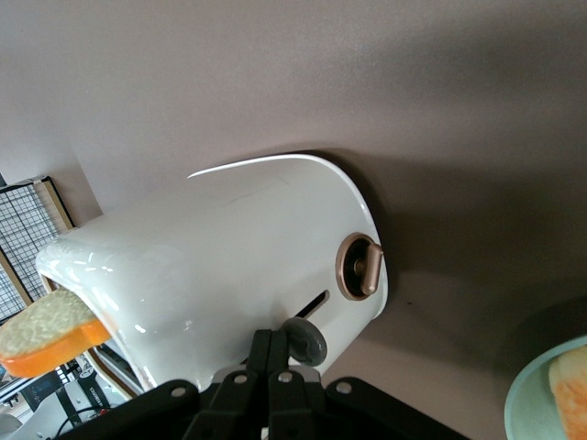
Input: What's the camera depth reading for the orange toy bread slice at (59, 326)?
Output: 0.193 meters
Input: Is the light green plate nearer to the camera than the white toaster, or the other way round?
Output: the white toaster
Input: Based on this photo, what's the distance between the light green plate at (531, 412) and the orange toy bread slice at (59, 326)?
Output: 0.274 meters
